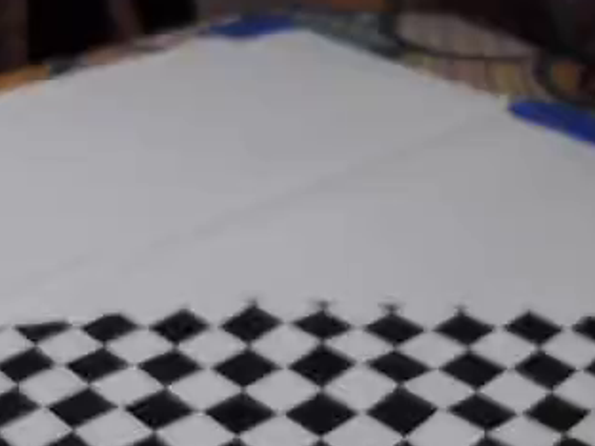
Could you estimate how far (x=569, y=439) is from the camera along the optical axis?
0.34 meters

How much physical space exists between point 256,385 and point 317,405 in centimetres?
2.5

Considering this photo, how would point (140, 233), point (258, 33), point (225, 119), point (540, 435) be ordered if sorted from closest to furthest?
1. point (540, 435)
2. point (140, 233)
3. point (225, 119)
4. point (258, 33)

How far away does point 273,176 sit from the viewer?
54.6 cm

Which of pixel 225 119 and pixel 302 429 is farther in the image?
pixel 225 119

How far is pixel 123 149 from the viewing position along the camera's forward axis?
0.58m

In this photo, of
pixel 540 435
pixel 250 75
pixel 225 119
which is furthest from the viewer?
pixel 250 75

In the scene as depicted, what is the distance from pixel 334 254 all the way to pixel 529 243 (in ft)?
0.30

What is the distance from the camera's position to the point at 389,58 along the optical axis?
734mm

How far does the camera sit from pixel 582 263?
18.05 inches

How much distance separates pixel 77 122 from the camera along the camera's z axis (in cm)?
62.1

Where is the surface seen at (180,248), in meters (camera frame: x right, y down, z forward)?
(-0.053, 0.011, 0.472)

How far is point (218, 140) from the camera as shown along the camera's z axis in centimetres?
59.3

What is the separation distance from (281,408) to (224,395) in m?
0.02

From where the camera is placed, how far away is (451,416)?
0.36 meters

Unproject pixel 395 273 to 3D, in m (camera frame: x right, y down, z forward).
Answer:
(0.042, 0.021, 0.450)

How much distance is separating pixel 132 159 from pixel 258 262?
5.57 inches

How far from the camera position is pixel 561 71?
2.335 ft

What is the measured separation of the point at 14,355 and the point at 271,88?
324mm

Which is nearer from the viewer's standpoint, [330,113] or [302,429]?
[302,429]

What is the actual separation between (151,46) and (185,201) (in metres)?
0.28

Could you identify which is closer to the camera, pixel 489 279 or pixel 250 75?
pixel 489 279

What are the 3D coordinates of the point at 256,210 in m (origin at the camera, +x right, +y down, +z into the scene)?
(-0.020, -0.006, 0.509)
